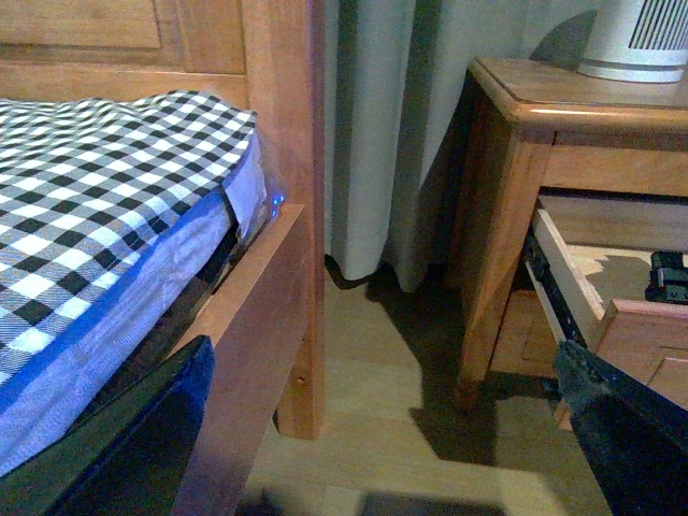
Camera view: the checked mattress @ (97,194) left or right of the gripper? left
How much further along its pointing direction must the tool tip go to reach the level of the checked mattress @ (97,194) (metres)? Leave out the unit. 0.134
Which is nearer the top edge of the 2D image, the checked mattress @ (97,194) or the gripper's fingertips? the checked mattress @ (97,194)
